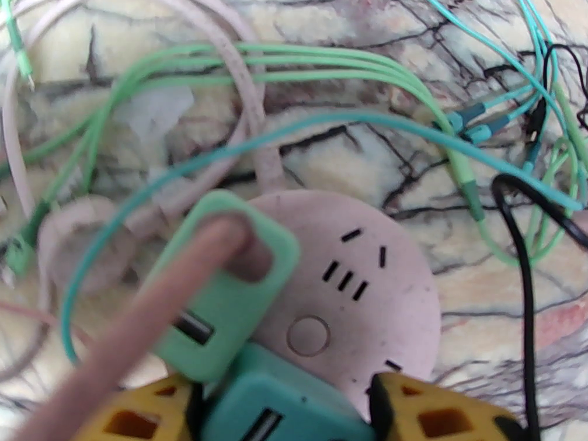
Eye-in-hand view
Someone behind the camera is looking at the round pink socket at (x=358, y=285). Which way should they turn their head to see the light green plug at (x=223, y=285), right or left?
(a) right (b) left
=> b
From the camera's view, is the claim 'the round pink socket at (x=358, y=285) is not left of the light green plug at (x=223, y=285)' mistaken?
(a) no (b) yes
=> a
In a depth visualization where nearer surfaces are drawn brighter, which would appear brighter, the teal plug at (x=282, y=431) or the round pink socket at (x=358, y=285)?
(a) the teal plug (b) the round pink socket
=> a
